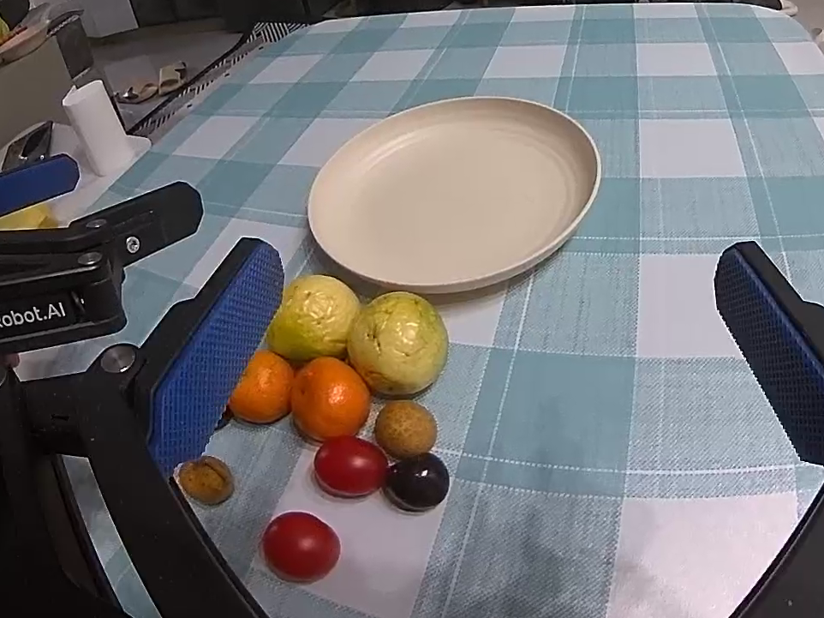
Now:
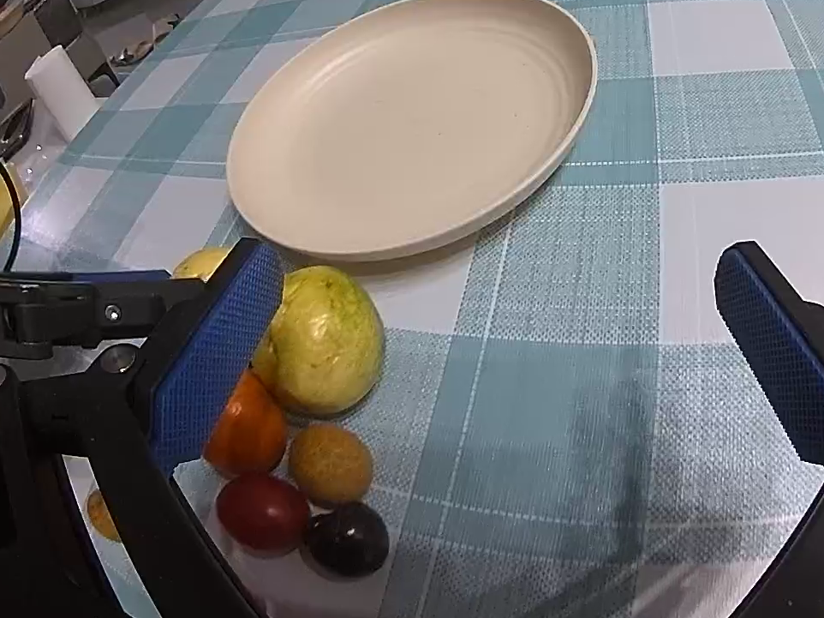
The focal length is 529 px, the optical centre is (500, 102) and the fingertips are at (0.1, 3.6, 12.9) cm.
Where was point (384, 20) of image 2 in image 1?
[428, 115]
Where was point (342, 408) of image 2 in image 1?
[419, 389]
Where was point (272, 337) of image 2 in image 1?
[375, 335]
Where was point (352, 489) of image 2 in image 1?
[424, 444]
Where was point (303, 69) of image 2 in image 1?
[362, 147]
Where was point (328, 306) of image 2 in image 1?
[418, 316]
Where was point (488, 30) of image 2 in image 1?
[513, 132]
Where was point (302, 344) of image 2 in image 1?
[400, 339]
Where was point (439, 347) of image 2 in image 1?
[482, 355]
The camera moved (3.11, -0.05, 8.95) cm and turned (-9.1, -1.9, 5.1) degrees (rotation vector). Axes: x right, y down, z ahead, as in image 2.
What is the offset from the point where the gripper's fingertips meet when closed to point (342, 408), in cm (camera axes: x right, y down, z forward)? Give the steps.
In image 1: (419, 389)
Lens distortion: too large to triangulate
Estimated depth ≈ 14.6 cm
Right of the camera ≈ -5.2 cm
Down from the camera ≈ 10.0 cm
From the fingertips = (right, down, depth) − fingertips = (-5.2, 10.0, 14.6) − (0.1, 3.6, 12.9) = (-5.3, 6.4, 1.7) cm
If I closed now, would that point be between the fingertips? no
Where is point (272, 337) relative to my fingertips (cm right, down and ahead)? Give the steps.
In image 1: (375, 335)
Lens distortion: too large to triangulate
Estimated depth ≈ 14.4 cm
Right of the camera ≈ -7.2 cm
Down from the camera ≈ 7.4 cm
From the fingertips = (right, down, depth) − fingertips = (-7.2, 7.4, 14.4) − (0.1, 3.6, 12.9) = (-7.3, 3.8, 1.5) cm
If I closed now, would that point be between the fingertips? no
